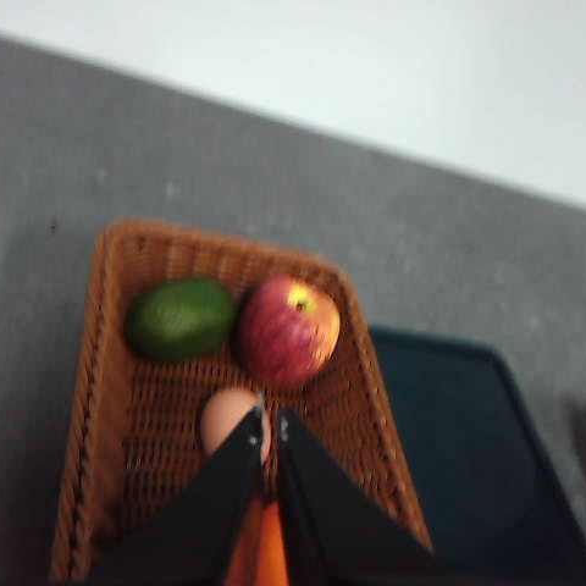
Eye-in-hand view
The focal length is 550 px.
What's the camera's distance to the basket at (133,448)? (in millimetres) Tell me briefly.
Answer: From the lens, the basket at (133,448) is about 342 mm away.
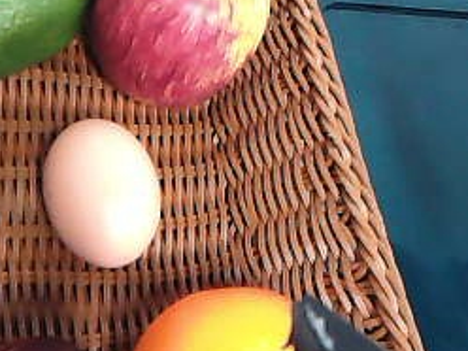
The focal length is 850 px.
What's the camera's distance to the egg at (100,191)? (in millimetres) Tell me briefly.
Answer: From the lens, the egg at (100,191) is about 311 mm away.
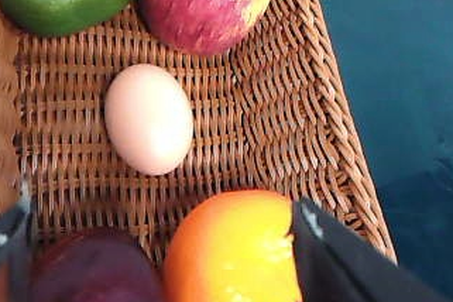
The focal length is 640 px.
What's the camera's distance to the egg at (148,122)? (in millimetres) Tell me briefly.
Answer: From the lens, the egg at (148,122) is about 311 mm away.
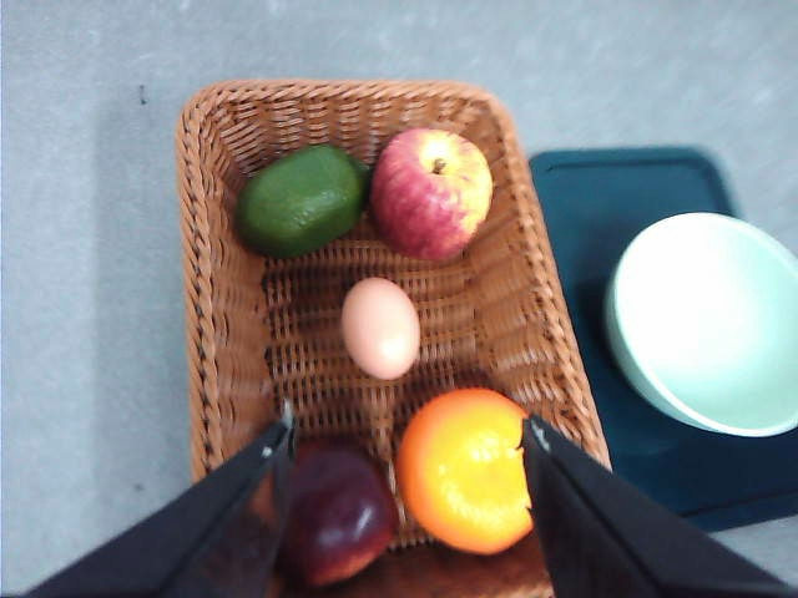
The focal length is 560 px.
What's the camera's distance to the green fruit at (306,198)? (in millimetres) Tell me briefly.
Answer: From the lens, the green fruit at (306,198) is about 308 mm away.
